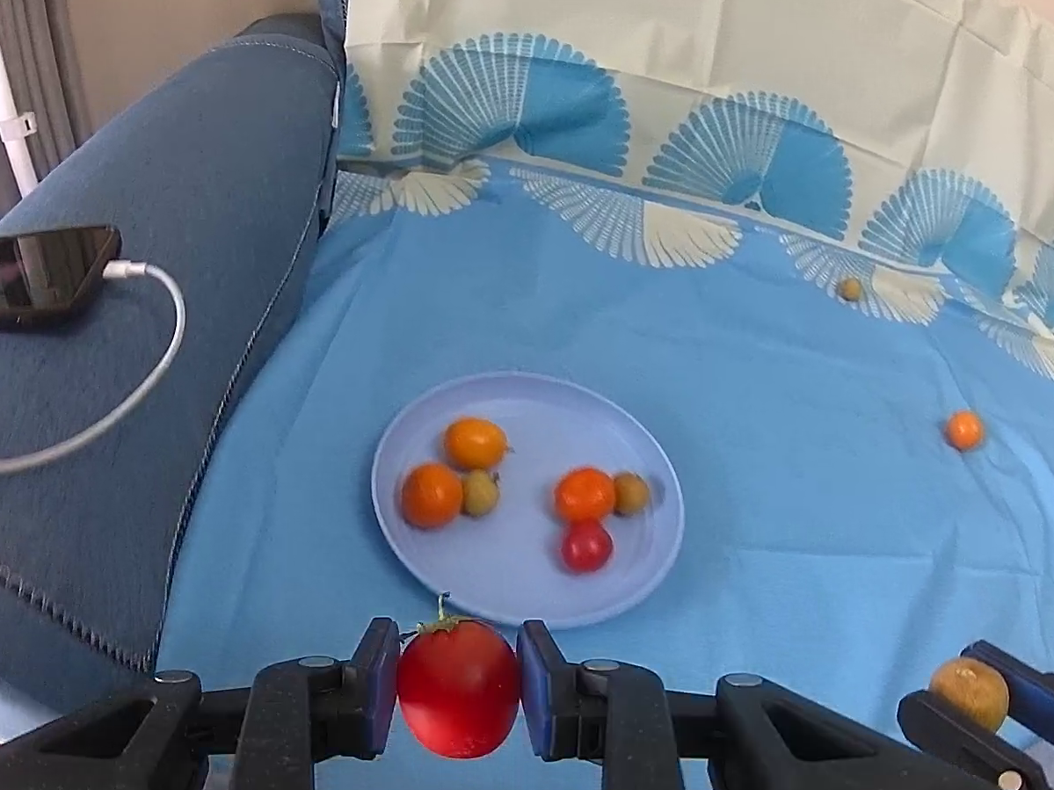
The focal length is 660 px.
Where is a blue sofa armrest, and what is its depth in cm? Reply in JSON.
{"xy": [18, 597], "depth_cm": 20.6}
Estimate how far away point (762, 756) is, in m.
0.068
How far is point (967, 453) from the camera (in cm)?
47.1
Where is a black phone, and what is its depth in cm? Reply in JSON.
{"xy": [23, 279], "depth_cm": 25.8}
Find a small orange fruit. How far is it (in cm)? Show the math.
Location: (433, 494)
Edges: (427, 463), (435, 527)
Apparent size = √((435 - 427)² + (527 - 463)²) = 64 px
Actual size ≈ 3.7 cm
Distance from the camera = focal length · actual size / apparent size = 660 · 3.7 / 64 = 38.2 cm
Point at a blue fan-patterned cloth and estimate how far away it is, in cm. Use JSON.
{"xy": [848, 549], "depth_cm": 40.0}
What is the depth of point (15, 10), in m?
0.522
